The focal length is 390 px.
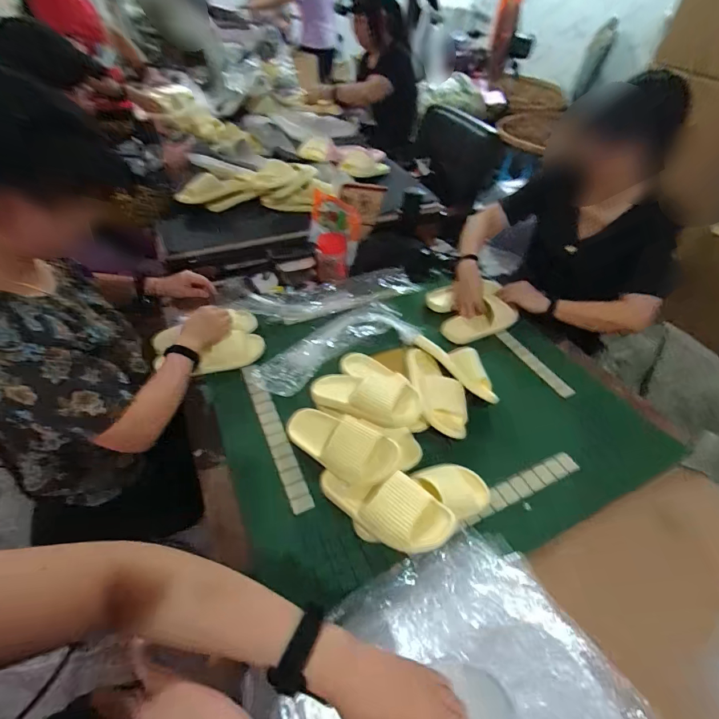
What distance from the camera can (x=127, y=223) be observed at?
1.130 meters

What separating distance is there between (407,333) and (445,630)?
637 mm

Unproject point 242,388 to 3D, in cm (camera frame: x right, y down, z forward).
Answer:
(-26.9, 6.6, 90.5)

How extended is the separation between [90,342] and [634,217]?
1276 mm

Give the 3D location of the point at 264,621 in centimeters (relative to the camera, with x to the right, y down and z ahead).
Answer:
(-8.1, 22.4, 33.7)

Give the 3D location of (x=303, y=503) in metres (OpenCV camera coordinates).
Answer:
(-0.101, 0.262, 0.715)

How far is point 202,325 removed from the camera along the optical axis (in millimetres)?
893

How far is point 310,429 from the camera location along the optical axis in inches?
30.65

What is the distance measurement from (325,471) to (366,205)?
2.542ft

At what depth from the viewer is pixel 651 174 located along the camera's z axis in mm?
947

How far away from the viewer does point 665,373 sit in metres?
1.004

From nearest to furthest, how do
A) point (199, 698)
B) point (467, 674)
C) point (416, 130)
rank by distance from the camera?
point (199, 698), point (467, 674), point (416, 130)

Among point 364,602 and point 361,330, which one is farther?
point 361,330

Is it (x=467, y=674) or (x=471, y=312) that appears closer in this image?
(x=467, y=674)

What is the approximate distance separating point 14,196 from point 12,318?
0.813 metres

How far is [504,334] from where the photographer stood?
1045mm

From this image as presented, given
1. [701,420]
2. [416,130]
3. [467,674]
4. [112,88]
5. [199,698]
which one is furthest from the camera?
[416,130]

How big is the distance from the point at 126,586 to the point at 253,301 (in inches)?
34.06

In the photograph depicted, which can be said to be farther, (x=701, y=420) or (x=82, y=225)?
(x=82, y=225)

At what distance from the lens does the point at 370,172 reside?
1488mm

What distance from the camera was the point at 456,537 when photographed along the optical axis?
0.666 m

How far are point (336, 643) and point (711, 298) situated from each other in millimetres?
1942

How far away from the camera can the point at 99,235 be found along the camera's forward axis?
1.122 metres
